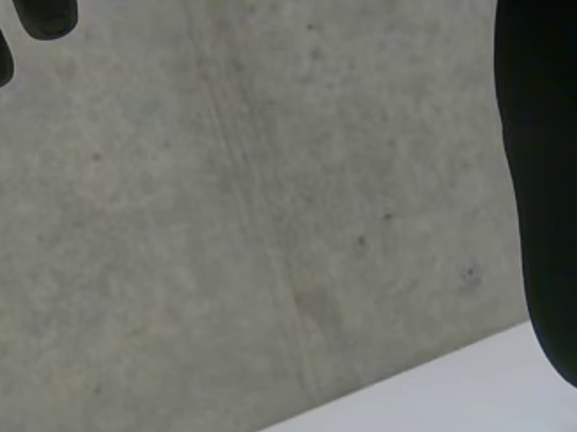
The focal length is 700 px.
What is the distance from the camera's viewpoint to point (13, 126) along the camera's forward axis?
64.3 cm

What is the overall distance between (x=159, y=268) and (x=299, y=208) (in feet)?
0.512

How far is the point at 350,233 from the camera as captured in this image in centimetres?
74.0

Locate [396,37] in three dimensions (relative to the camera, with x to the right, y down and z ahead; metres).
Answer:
(0.113, -0.188, 0.750)

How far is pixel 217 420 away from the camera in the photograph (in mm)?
702

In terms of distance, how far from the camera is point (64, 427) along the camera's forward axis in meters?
0.659

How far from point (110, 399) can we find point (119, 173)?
0.223m

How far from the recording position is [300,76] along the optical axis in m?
0.721

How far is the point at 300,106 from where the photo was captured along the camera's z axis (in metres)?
0.722

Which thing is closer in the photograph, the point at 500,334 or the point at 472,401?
the point at 472,401

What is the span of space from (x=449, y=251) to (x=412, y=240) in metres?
0.047

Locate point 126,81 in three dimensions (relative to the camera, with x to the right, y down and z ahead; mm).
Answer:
(-157, -129, 671)

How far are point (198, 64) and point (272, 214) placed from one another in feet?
0.548

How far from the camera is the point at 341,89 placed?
734mm

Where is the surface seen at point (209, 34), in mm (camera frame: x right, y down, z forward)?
(-79, -179, 694)

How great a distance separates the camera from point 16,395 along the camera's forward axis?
64.6 centimetres

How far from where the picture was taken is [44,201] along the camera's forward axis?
0.652 meters

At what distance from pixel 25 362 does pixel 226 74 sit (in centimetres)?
34.4

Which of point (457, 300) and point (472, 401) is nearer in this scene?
point (472, 401)

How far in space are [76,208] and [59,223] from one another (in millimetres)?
21
